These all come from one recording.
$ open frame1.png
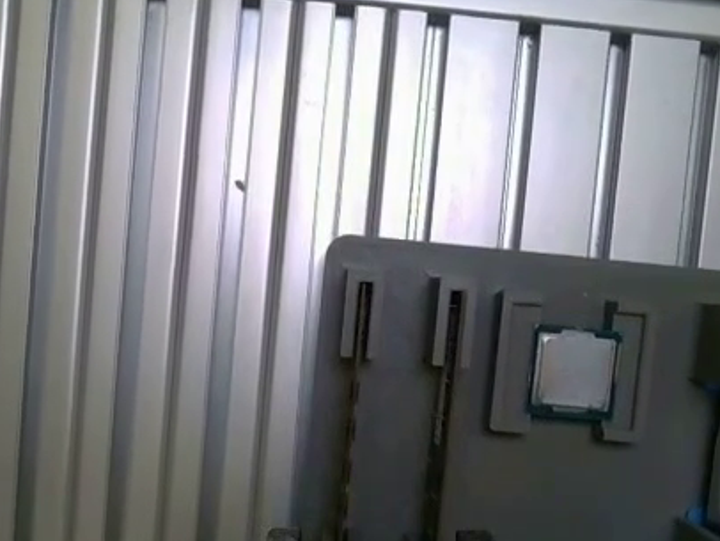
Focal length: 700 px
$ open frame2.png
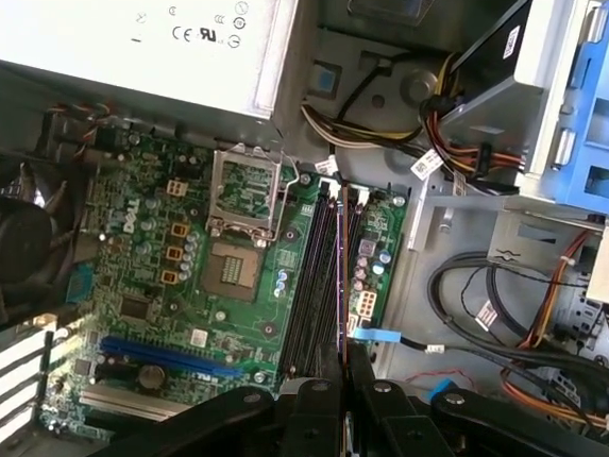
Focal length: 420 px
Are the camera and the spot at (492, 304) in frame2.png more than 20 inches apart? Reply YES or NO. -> NO
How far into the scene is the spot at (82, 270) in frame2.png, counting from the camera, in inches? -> 12.4 inches
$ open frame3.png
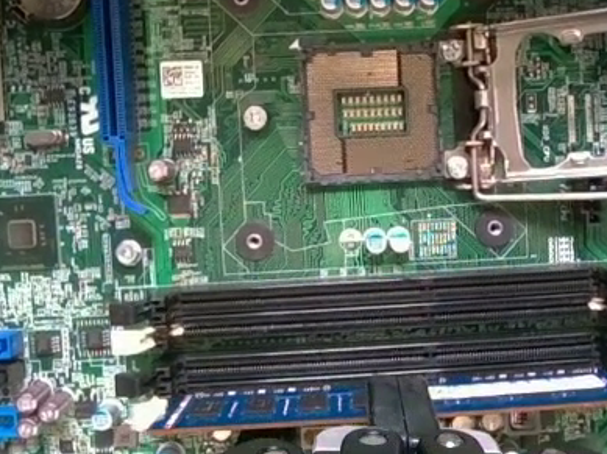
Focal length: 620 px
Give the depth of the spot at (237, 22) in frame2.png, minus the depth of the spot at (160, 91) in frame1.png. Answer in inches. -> -5.0 inches
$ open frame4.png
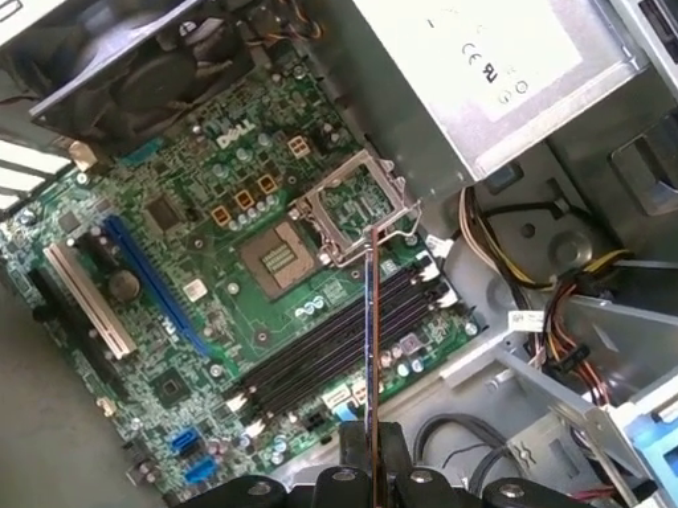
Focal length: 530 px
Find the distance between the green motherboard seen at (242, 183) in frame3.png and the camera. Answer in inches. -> 7.6 inches
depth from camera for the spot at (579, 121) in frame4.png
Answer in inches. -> 11.6 inches
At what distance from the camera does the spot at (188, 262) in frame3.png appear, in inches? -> 7.7 inches
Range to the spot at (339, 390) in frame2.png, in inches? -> 4.5 inches
